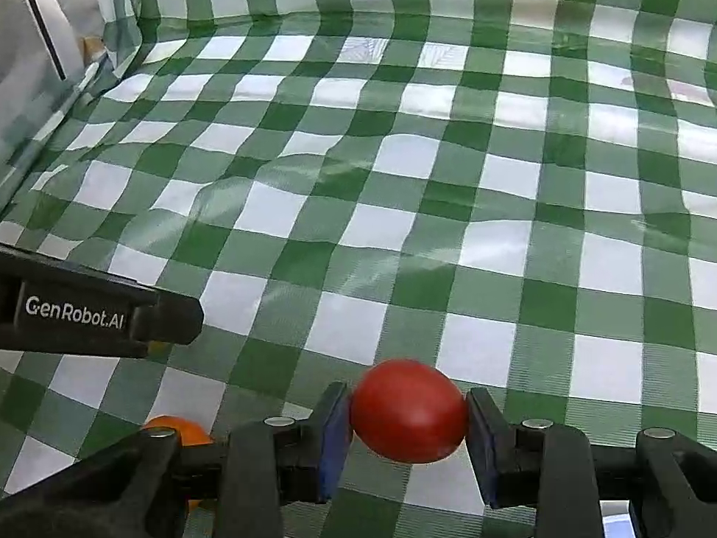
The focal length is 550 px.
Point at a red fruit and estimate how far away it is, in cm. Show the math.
Pixel: (408, 410)
Endpoints: (409, 360), (409, 463)
Size in the image = 463 - 360 = 103 px
Actual size: about 2.7 cm
Depth = focal length * actual size / size in the image = 550 * 2.7 / 103 = 14.4 cm
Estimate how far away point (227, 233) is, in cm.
28.8
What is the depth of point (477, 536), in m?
0.198
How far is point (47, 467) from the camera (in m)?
0.205
